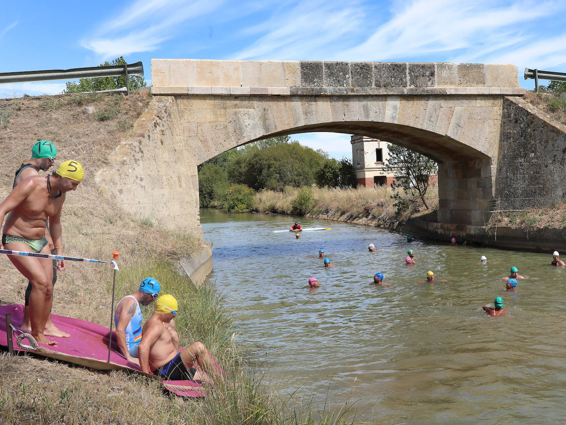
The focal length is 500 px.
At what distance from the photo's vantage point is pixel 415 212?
20.8m

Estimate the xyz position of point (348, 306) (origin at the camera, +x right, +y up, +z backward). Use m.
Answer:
(1.13, -1.62, -8.65)

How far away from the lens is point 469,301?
854cm

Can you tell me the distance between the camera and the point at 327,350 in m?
6.19

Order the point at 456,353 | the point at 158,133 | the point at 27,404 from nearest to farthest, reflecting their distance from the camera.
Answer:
the point at 27,404
the point at 456,353
the point at 158,133

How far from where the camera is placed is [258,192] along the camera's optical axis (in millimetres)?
47614

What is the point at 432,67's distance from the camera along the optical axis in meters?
13.4

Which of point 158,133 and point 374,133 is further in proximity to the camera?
point 374,133

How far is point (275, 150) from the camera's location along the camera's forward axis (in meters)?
49.8

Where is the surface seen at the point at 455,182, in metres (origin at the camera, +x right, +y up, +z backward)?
(5.61, 0.97, -16.31)

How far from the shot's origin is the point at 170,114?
38.4 feet

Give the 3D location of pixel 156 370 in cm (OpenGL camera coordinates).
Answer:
(-110, -136, -431)

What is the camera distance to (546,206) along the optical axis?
43.3ft

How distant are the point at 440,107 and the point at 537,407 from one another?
1039 centimetres

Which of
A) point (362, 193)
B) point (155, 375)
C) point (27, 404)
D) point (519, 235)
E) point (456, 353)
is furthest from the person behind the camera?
point (362, 193)

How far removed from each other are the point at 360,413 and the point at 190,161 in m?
8.85

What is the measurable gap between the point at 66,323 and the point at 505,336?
17.3ft

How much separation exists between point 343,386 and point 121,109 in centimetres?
964

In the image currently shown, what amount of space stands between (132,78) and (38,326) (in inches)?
613

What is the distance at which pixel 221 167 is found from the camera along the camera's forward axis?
63210 millimetres

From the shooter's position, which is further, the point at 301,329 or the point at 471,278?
the point at 471,278

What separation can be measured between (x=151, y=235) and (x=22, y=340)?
5.85 meters

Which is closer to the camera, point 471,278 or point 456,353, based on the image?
point 456,353
